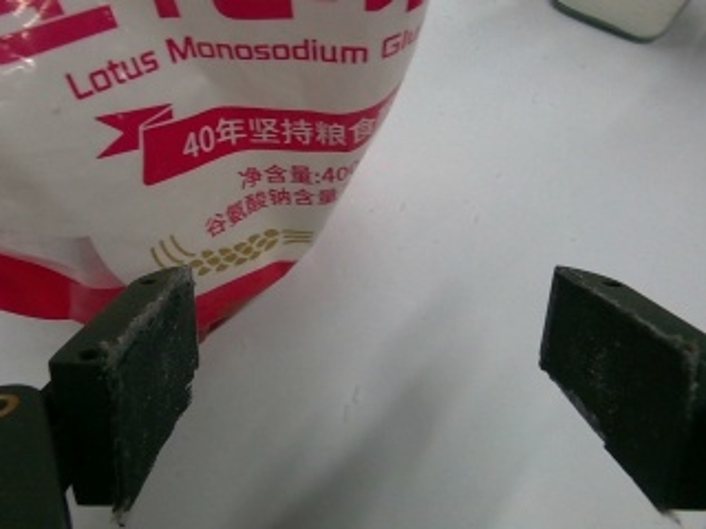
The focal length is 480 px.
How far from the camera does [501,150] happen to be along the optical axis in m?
0.221

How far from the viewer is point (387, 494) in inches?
5.14

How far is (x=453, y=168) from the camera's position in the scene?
208mm

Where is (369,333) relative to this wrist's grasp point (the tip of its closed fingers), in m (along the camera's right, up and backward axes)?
(0.001, -0.015, -0.042)

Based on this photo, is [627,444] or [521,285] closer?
[627,444]

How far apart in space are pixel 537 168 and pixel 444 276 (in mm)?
81

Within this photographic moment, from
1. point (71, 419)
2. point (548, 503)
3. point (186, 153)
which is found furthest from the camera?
point (548, 503)

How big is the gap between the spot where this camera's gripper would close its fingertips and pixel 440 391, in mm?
54

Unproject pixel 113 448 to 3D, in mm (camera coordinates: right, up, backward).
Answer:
(-32, -25, -63)

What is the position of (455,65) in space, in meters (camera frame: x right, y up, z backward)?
(0.053, 0.104, -0.252)

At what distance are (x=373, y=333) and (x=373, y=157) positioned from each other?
0.082 meters

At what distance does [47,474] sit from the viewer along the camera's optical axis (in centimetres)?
5.0

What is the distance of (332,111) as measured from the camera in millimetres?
83

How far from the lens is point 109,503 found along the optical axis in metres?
0.064

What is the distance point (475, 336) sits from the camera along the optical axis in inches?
6.44

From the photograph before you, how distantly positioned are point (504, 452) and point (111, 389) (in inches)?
4.68

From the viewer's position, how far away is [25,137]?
67mm

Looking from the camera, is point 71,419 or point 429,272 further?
point 429,272

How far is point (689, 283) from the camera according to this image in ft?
0.645

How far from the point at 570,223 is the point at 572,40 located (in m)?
0.151

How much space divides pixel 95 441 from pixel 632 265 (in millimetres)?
199

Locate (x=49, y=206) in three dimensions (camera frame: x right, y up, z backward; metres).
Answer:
(-0.048, 0.009, -0.074)

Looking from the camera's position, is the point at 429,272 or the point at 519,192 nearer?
the point at 429,272

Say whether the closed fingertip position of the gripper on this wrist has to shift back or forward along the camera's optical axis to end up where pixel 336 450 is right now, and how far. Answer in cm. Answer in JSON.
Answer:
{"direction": "forward", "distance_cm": 2.1}

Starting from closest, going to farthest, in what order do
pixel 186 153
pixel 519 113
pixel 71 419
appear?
pixel 71 419, pixel 186 153, pixel 519 113

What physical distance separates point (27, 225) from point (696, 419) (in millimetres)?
103

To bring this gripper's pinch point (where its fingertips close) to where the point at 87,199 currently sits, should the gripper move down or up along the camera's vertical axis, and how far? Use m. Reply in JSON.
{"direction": "up", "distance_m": 0.018}
